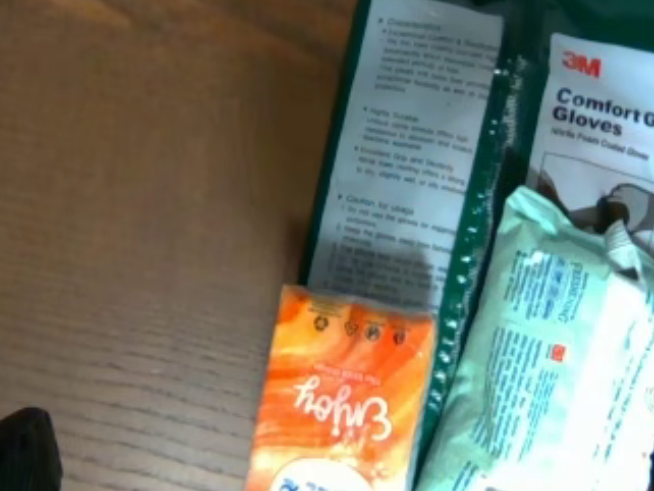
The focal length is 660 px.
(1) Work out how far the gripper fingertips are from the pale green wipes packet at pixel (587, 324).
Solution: 14.3cm
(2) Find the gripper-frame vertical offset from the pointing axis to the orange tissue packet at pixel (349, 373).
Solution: down 6.2cm
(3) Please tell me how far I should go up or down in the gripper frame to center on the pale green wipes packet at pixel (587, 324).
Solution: down 5.4cm
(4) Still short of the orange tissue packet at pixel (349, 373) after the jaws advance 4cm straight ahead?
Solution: yes
